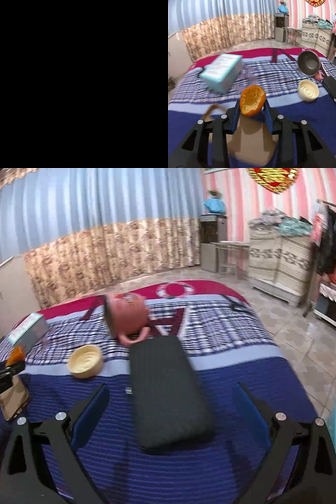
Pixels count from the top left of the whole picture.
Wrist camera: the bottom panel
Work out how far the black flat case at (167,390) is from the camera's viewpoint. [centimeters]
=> Close to 16.6 centimeters.
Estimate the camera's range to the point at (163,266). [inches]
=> 99.8 inches, roughly.
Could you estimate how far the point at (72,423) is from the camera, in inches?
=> 2.4 inches, roughly.
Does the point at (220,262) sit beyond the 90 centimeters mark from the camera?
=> yes
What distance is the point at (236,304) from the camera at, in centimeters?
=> It's about 32.3 centimeters away.
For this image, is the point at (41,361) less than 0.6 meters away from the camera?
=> yes
